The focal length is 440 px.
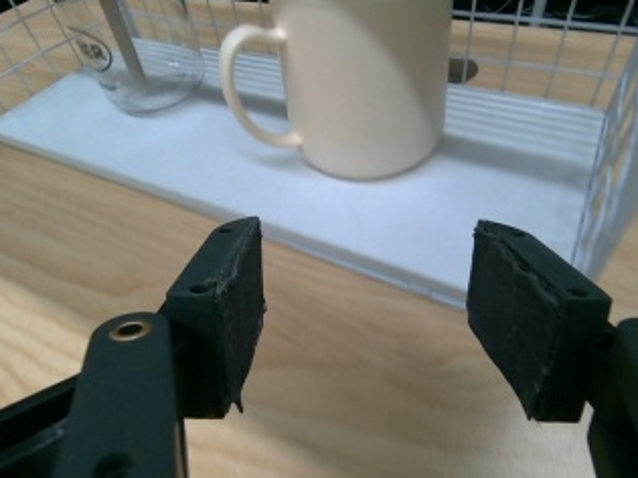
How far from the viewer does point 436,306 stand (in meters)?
0.194

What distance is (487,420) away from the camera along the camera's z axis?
160 mm

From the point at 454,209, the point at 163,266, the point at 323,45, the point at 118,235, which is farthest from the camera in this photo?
the point at 118,235

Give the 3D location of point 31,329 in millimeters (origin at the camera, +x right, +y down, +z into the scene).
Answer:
(-140, 44, 217)

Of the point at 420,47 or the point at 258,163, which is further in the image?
the point at 258,163

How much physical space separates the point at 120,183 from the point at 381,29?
0.185m

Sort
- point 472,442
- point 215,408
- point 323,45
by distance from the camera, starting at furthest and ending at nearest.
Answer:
point 323,45 → point 472,442 → point 215,408

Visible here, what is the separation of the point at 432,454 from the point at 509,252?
10.1 centimetres

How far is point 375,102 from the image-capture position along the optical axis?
19.8cm

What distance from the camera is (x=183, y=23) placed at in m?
0.276

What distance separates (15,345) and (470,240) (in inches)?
8.63

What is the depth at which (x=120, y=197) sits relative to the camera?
10.82 inches

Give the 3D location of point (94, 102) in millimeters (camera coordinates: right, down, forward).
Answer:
(-165, -101, 328)

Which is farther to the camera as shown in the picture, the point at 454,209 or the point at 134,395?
the point at 454,209

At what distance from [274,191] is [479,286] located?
0.154 meters

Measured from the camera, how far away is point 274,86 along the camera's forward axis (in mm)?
306

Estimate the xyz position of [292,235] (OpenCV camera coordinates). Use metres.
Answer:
(-0.013, -0.002, 0.218)

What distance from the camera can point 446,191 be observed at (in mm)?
218

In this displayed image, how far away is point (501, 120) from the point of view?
0.249 metres

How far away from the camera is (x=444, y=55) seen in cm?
20.3

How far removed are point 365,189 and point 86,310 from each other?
15.2 centimetres

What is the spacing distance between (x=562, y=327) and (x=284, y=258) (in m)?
0.165

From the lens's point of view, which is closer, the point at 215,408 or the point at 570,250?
the point at 215,408
